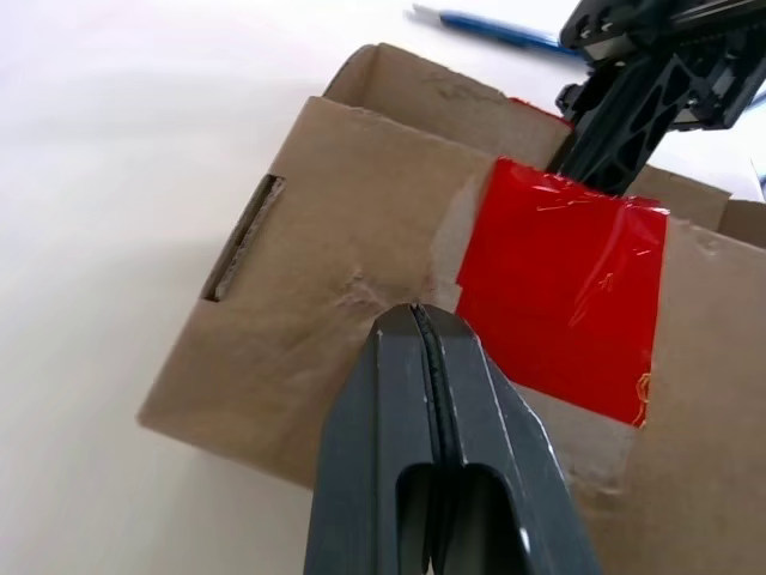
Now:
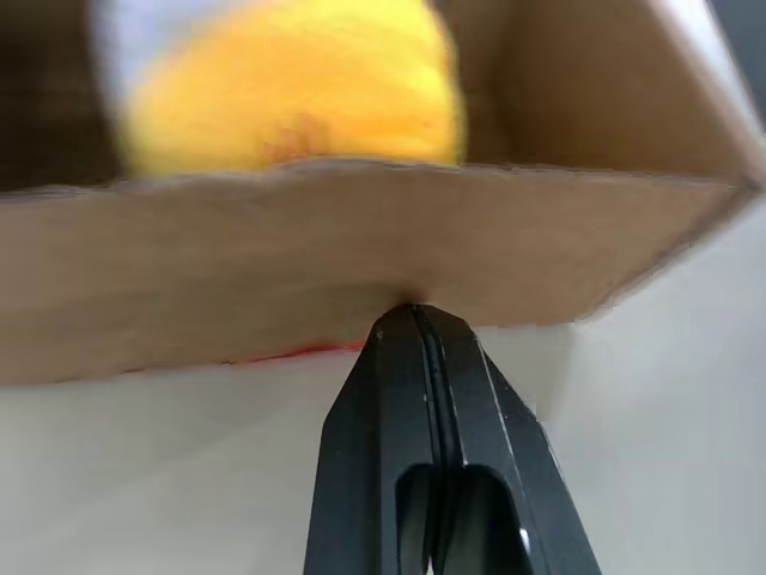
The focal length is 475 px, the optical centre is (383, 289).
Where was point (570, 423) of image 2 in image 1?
out of view
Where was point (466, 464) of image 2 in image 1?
on the gripper
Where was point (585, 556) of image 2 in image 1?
on the gripper
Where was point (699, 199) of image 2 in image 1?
out of view
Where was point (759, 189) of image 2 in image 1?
out of view
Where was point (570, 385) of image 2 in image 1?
out of view
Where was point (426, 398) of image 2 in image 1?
on the gripper
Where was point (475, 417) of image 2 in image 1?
on the gripper
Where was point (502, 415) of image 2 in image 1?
on the gripper
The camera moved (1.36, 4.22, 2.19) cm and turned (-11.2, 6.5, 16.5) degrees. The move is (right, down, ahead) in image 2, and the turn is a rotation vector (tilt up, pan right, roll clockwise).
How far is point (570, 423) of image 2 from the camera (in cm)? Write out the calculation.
Same point in image 1: out of view, so can't triangulate
Depth by eye ≈ 12.3 cm
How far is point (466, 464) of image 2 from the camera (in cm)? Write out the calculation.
Same point in image 1: it moves with the camera, so can't triangulate
Depth by eye ≈ 5.7 cm
